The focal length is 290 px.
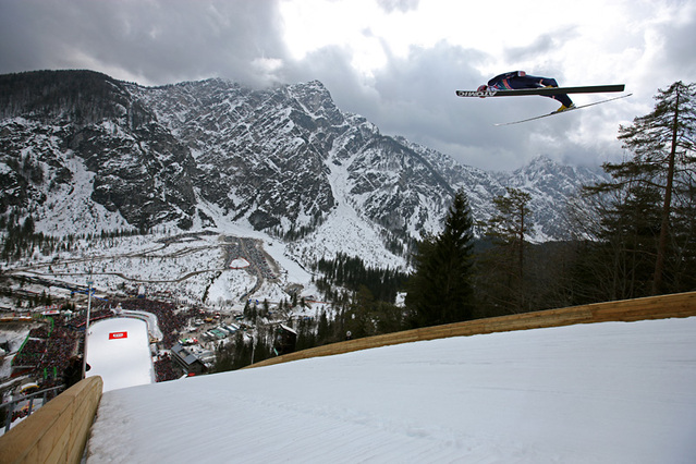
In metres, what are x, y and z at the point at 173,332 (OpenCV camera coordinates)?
(-27.32, 15.79, 45.44)

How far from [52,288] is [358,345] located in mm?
87690

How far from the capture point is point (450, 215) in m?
13.5

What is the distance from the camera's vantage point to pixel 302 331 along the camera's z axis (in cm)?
4212

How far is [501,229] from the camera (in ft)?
51.1

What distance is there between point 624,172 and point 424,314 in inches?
339

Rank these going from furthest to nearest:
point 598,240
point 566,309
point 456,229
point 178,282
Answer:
point 178,282 > point 456,229 > point 598,240 > point 566,309

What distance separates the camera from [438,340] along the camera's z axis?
569 cm

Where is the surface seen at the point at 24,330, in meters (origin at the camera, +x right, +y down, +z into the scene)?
(-41.09, 12.52, 36.81)

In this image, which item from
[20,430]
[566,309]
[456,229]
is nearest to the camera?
[20,430]

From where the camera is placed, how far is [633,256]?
10133 mm

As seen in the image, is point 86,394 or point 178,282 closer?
point 86,394

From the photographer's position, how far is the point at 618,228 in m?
9.80

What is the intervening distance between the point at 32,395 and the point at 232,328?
167ft

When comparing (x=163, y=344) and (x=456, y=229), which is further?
(x=163, y=344)

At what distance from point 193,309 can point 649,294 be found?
213ft

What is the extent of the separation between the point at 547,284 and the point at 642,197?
530 centimetres

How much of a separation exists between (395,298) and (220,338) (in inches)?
1865

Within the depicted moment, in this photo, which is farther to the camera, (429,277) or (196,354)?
(196,354)

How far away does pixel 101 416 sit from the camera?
3.12 meters

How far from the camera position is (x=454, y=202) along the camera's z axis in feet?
46.3

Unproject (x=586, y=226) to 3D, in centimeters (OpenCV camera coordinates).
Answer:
(830, -21, 1009)

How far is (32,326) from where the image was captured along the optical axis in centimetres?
3916
